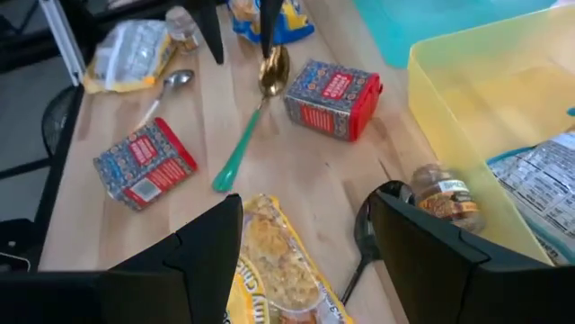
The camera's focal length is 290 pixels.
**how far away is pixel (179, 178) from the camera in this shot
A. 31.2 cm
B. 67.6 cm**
A.

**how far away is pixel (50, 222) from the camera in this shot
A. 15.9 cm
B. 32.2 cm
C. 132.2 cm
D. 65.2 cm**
B.

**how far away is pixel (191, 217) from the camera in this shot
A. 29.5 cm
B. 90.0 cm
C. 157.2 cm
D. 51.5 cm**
A.

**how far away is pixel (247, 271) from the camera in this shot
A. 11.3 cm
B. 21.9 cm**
B.

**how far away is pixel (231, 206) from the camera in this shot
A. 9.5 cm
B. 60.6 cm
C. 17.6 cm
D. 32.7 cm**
A.

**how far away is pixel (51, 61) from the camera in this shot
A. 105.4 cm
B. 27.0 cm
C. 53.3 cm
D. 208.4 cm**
C.

